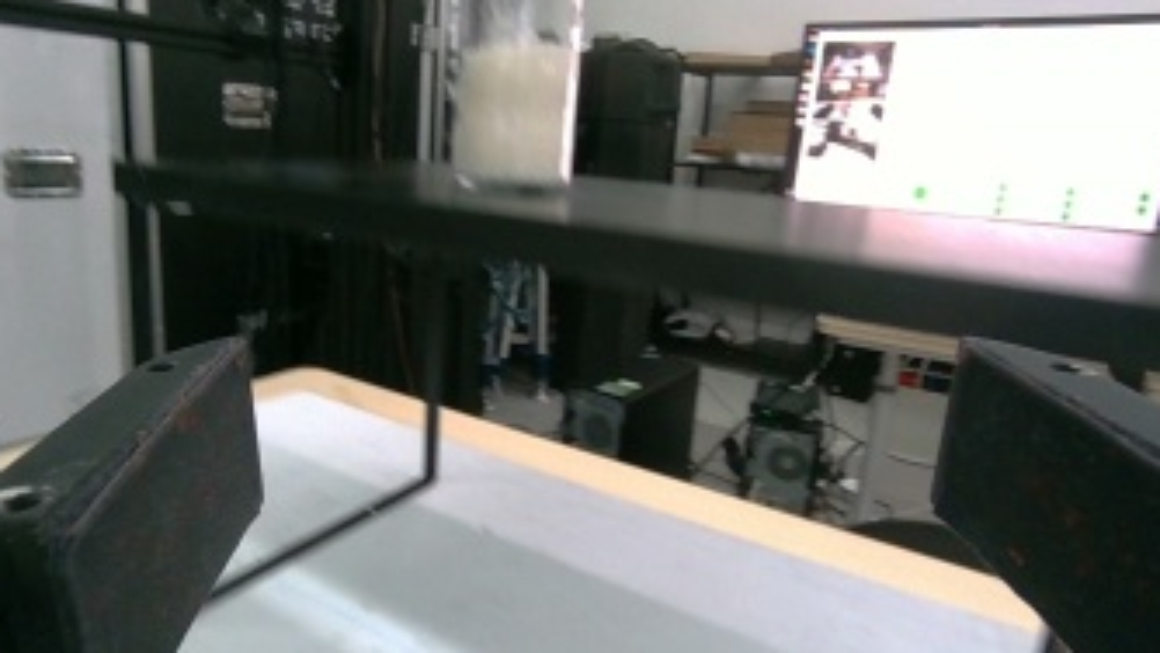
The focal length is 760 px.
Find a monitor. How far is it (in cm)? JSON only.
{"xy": [998, 119], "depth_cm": 129.5}
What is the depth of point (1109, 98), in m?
1.206
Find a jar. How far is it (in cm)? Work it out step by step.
Pixel: (515, 67)
Endpoints: (457, 45), (579, 51)
Apparent size = sqrt((579 - 457)^2 + (51 - 45)^2) = 122 px
Real size: about 4.6 cm
Distance from the camera = focal length * real size / apparent size = 760 * 4.6 / 122 = 28.7 cm
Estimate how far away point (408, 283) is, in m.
2.047
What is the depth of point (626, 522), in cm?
48.5
